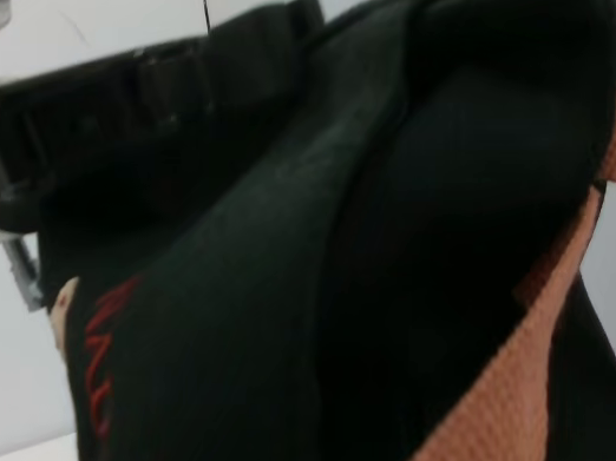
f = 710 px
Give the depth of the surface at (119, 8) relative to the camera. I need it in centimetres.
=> 83.3 centimetres.
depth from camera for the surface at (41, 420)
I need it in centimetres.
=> Its depth is about 77.3 centimetres.
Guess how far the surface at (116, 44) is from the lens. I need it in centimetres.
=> Somewhere near 83.0 centimetres.
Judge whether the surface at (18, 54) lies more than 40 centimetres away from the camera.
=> Yes.
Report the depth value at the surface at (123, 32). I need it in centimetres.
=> Looks like 83.5 centimetres.
